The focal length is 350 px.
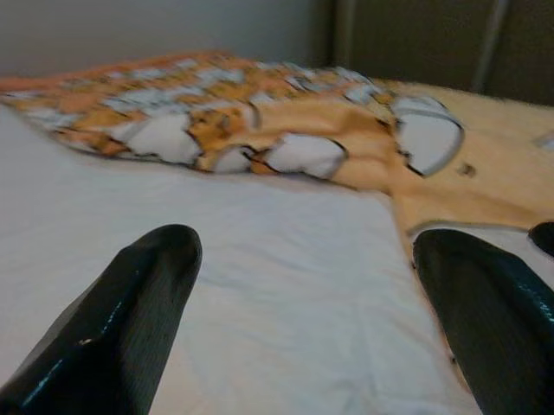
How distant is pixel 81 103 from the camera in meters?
0.833

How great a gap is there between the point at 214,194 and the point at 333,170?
0.552 feet

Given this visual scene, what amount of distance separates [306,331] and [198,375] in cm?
9.5

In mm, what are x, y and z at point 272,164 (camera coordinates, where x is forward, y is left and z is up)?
(513, 10, 65)

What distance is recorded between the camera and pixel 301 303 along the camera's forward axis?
1.076 feet

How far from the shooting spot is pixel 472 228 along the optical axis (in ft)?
1.258

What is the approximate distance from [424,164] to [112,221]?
399 millimetres

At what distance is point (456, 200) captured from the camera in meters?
0.408

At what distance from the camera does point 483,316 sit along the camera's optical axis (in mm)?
73

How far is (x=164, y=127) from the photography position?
55.7 centimetres

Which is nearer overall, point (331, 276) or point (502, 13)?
point (331, 276)

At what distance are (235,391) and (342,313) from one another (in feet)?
0.374

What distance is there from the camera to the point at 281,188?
1.632 feet

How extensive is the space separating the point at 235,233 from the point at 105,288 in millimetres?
351

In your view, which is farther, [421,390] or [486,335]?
[421,390]

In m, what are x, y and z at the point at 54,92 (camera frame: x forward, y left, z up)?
(0.911, 0.583, 0.306)

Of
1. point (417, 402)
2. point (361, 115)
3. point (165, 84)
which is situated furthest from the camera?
point (165, 84)

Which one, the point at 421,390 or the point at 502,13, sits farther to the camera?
the point at 502,13

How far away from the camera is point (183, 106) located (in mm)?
803

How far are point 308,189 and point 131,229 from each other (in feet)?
0.770

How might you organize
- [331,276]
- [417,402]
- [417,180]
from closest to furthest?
[417,402], [331,276], [417,180]

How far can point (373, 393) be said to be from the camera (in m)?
0.267

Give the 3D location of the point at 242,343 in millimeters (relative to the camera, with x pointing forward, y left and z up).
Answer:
(295, 30, -112)
